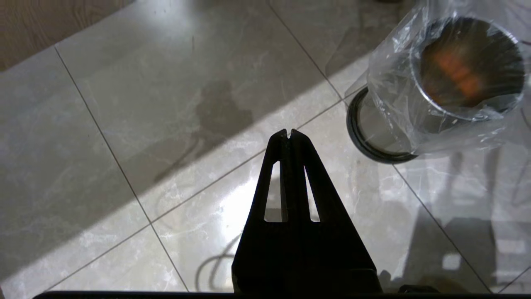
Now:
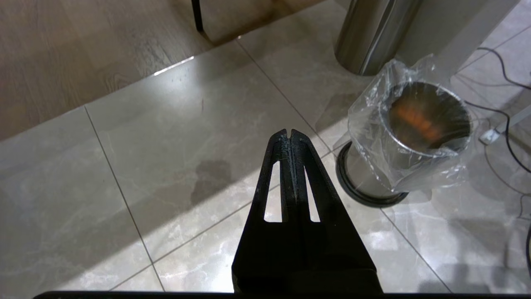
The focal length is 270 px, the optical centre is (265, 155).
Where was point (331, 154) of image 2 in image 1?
[342, 103]
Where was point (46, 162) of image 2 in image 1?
[22, 115]
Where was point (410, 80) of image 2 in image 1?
[454, 15]
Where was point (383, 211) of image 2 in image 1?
[396, 167]
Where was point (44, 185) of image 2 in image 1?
[25, 141]
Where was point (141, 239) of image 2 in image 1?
[136, 198]
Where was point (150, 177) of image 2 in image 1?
[139, 132]
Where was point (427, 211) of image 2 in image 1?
[444, 168]
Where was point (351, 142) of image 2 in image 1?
[367, 89]
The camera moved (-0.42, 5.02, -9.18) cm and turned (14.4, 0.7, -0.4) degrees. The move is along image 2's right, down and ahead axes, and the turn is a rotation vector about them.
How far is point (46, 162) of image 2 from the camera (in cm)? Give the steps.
Same point in image 1: (22, 115)
Lens distortion: small
With the camera's turn undone = (22, 115) rotated by (-14.4, -0.7, 0.4) degrees = (18, 181)
Shift in x = 18 - 46 = -28 px
Pixels from centre = 18 - 265 = -247 px
Depth = (focal length * move right - pixels from centre * move ahead) / shift = (270 * (-0.42) - (-247) * (-9.18)) / (-28) = (-113.4 - 2267.46) / (-28) = -2380.86 / (-28) = 85.0 cm
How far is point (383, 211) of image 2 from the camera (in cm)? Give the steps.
Same point in image 1: (396, 167)
Lens distortion: small
With the camera's turn undone = (396, 167) rotated by (-14.4, -0.7, 0.4) degrees = (397, 238)
Shift in y = 238 - 211 = 27 px
Pixels from centre = 238 - 155 = 83 px
Depth = (focal length * move down - pixels from centre * move ahead) / shift = (270 * 5.02 - 83 * (-9.18)) / 27 = (1355.4 - (-761.94)) / 27 = 2117.34 / 27 = 78.4 cm
